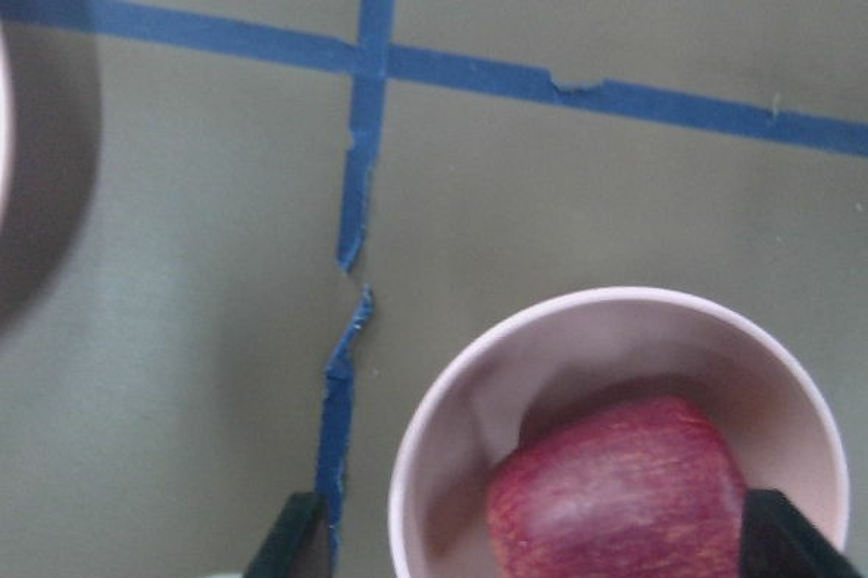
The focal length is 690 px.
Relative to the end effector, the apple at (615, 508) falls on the right.
